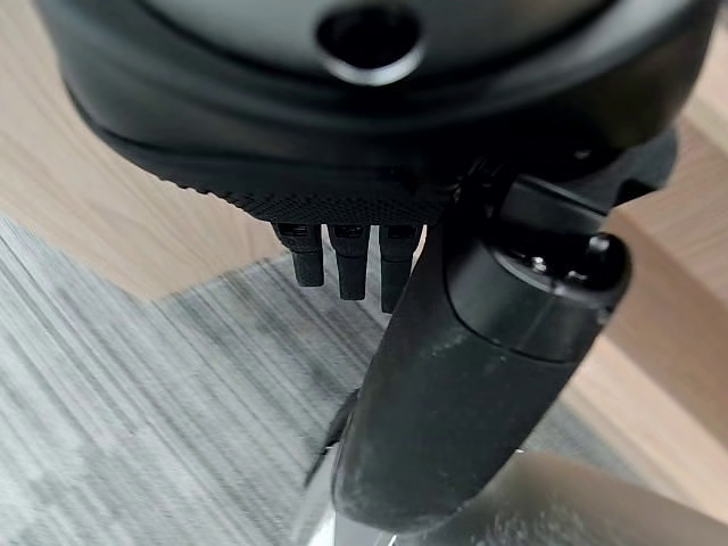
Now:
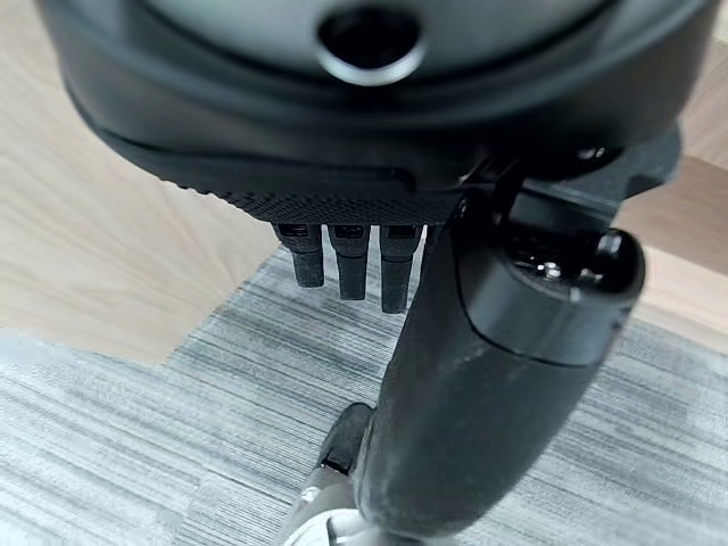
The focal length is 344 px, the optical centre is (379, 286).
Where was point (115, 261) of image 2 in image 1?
[150, 193]
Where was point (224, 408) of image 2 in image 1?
[189, 370]
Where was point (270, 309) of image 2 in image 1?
[274, 295]
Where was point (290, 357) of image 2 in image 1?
[272, 348]
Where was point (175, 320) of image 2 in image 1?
[183, 268]
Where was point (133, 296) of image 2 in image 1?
[153, 231]
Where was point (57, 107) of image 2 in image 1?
hidden
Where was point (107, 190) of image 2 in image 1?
hidden
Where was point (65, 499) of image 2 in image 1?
[7, 389]
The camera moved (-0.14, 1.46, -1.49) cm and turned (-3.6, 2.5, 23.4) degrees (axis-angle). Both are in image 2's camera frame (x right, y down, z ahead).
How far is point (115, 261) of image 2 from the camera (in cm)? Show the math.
Same point in image 1: (150, 193)
Lens distortion: small
Corrected for the turn = (150, 193) rotated by (3.6, -2.5, -23.4) degrees = (102, 273)
Parallax in x = 102 - 115 = -13 px
Pixels from centre = 102 - 379 = -277 px
Depth = (focal length * move right - pixels from centre * move ahead) / parallax = (344 * (-0.14) - (-277) * (-1.49)) / (-13) = (-48.16 - 412.73) / (-13) = -460.89 / (-13) = 35.5 cm
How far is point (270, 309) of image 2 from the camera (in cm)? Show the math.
Same point in image 1: (274, 295)
Lens distortion: small
Corrected for the turn = (274, 295) rotated by (3.6, -2.5, -23.4) degrees = (266, 318)
Parallax in y = 318 - 309 = 9 px, too small to triangulate
Depth by eye ~ 61.0 cm
